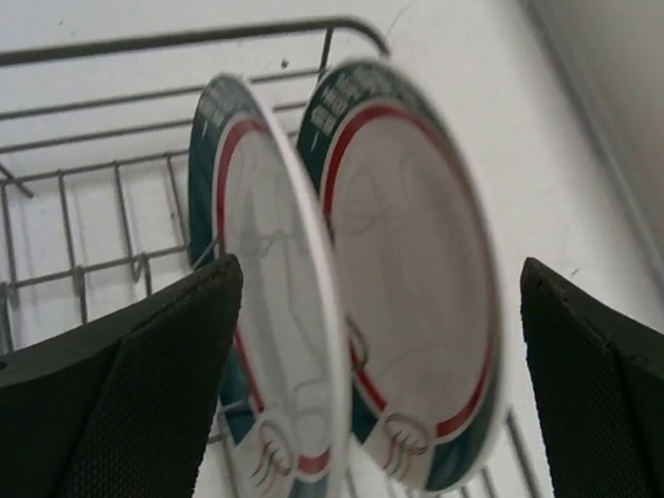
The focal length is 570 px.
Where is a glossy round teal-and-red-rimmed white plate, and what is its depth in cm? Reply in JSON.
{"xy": [416, 264], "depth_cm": 26.3}
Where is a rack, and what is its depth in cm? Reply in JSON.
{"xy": [66, 213], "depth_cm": 34.5}
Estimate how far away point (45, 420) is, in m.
0.068
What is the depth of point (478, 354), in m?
0.223
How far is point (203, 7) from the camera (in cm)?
41.5
